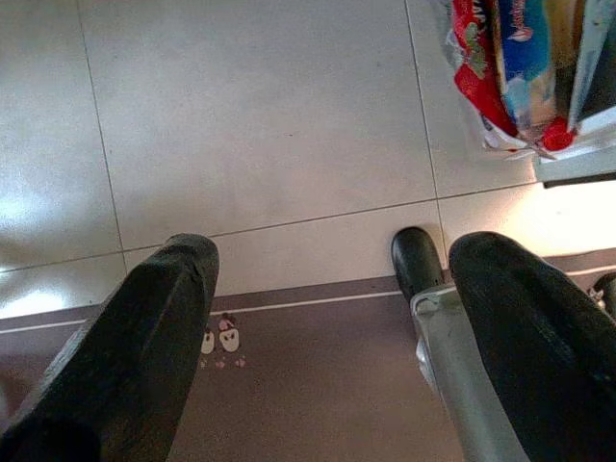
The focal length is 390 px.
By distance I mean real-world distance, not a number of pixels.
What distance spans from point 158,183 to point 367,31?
1.360 feet

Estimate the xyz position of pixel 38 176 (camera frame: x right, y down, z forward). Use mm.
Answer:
(-487, -94, 696)

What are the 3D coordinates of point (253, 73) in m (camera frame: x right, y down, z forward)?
(-0.091, -0.246, 0.619)

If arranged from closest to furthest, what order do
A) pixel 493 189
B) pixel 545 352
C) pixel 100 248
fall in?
pixel 545 352 → pixel 493 189 → pixel 100 248

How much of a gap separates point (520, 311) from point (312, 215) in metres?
0.566

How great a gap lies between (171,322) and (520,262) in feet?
0.221

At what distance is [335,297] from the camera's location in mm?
640

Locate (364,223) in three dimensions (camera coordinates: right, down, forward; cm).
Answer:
(8.4, -0.9, 62.5)

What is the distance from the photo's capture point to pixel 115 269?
693 mm

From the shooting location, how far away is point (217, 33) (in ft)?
2.030

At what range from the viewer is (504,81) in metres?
0.326

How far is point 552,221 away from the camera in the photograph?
0.583 m

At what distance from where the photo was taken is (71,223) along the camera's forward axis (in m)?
0.693

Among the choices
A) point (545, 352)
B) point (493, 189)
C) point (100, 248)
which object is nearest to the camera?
point (545, 352)

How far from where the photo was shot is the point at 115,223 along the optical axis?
68.4 cm

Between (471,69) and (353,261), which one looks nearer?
(471,69)

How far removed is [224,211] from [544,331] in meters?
0.618

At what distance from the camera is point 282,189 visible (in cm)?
63.6

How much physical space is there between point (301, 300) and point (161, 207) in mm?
287

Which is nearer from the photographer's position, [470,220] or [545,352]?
[545,352]

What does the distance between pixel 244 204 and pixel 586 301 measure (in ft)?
1.984

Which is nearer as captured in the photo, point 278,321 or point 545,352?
point 545,352

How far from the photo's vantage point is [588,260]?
578mm
